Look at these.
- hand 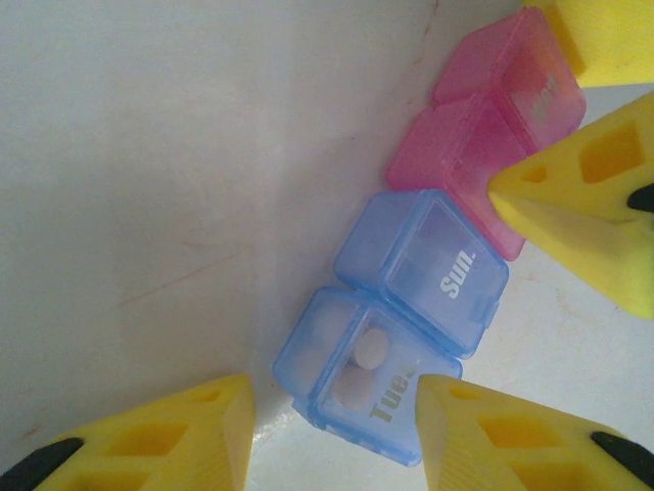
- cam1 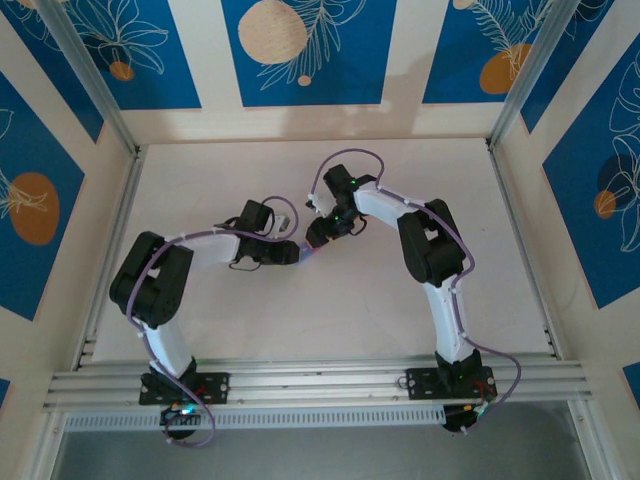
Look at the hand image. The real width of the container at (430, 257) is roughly 1.0 inches.
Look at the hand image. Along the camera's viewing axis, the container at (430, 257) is 3.6 inches out.
